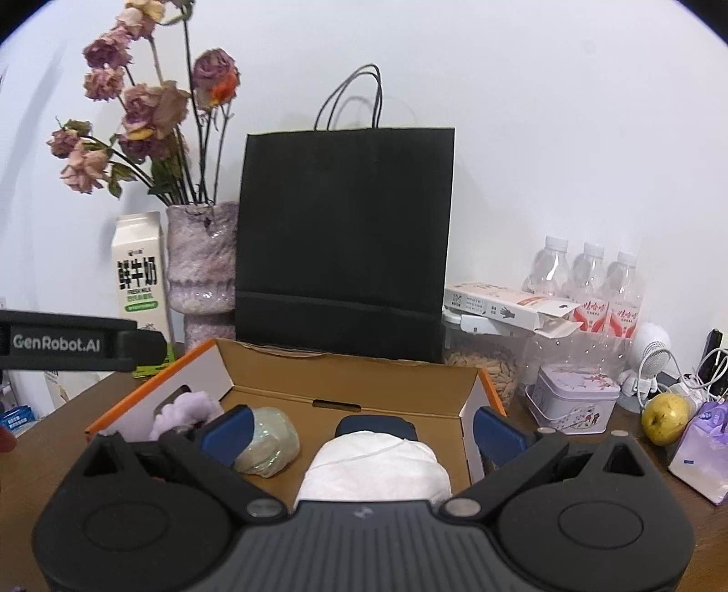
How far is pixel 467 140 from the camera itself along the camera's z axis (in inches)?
15.69

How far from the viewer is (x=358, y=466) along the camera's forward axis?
0.222 meters

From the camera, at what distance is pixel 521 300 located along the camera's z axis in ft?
1.134

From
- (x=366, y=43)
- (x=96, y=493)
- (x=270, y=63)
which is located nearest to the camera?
(x=96, y=493)

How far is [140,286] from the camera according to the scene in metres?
0.387

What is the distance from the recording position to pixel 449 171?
0.306 meters

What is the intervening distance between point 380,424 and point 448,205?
22.0 centimetres

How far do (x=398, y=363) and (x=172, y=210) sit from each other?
34.7 centimetres

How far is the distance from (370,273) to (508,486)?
31.8cm

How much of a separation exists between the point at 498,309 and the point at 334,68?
0.414 meters

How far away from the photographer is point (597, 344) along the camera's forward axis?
15.57 inches

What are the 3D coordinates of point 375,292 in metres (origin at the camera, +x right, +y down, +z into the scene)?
(0.011, -0.039, 0.370)

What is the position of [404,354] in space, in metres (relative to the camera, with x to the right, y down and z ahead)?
(0.045, 0.030, 0.383)

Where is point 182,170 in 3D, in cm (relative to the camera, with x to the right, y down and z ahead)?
(-23.4, -20.3, 35.3)

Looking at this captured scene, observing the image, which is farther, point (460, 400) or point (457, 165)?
point (457, 165)

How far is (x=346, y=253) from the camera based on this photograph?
1.198 ft

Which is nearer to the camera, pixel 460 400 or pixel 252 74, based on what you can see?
pixel 460 400

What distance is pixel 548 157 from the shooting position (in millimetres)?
380

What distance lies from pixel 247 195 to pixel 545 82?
1.472ft

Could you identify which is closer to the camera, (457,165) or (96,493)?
(96,493)

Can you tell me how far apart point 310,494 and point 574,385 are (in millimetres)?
320

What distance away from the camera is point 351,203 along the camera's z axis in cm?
34.7

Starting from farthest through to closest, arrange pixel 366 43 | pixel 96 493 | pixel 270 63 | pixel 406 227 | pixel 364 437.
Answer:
1. pixel 270 63
2. pixel 366 43
3. pixel 406 227
4. pixel 364 437
5. pixel 96 493
